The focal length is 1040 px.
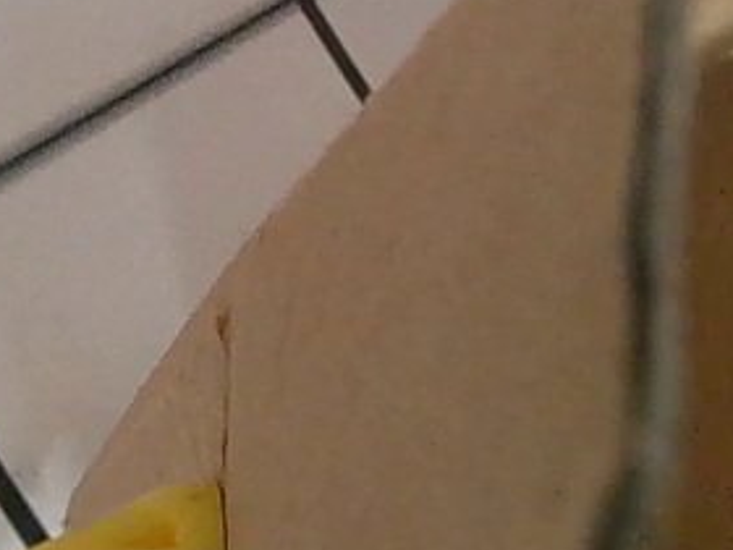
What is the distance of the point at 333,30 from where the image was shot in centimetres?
20.6

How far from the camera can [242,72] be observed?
7.65 inches

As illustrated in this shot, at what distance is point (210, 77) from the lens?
0.625ft

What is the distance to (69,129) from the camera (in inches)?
6.87

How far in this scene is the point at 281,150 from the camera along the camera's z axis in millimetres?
197

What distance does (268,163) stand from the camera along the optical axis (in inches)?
7.67

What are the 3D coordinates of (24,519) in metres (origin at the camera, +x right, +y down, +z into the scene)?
(-0.054, 0.039, 0.163)

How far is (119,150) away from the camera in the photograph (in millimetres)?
179

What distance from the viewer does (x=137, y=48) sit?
0.183m

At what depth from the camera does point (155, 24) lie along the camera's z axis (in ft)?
0.610
